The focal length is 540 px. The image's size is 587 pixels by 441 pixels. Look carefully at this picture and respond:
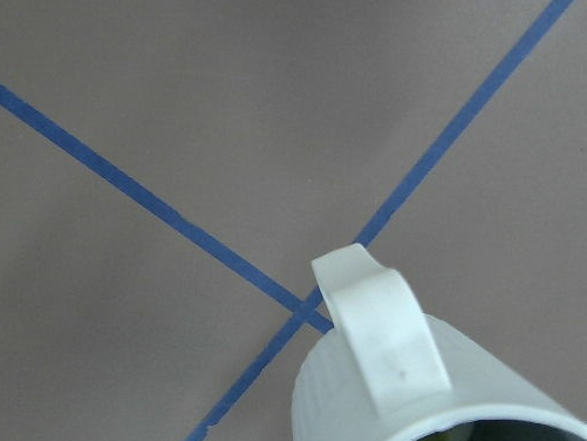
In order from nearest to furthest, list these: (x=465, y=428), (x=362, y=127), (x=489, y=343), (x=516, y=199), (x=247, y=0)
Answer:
1. (x=465, y=428)
2. (x=247, y=0)
3. (x=362, y=127)
4. (x=516, y=199)
5. (x=489, y=343)

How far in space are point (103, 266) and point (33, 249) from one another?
0.137 ft

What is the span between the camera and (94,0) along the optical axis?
285 millimetres

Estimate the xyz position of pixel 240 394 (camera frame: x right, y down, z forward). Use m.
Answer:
(-0.035, 0.114, 0.359)

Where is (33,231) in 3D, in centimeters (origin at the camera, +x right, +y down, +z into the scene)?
(-15.2, 0.7, 31.3)

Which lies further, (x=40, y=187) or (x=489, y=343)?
(x=489, y=343)

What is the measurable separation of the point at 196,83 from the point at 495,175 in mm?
189

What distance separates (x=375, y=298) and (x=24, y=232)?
0.786 feet

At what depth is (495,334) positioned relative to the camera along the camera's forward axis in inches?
14.58

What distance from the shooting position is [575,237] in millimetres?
358

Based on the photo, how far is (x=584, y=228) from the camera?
0.36 metres

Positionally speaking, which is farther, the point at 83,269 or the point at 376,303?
the point at 83,269

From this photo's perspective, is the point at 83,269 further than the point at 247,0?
Yes

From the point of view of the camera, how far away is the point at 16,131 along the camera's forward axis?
29.7 cm

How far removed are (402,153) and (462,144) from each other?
0.04 m

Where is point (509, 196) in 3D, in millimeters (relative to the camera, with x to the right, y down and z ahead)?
(134, -15, 345)

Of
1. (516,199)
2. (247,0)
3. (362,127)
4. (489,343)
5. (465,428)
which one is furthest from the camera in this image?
(489,343)

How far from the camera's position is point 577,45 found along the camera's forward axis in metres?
0.32

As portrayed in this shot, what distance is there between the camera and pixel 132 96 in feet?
0.98

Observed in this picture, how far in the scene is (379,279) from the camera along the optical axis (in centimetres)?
16.0

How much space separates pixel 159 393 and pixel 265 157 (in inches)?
6.58

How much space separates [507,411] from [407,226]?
0.18 m

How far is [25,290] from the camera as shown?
0.32m
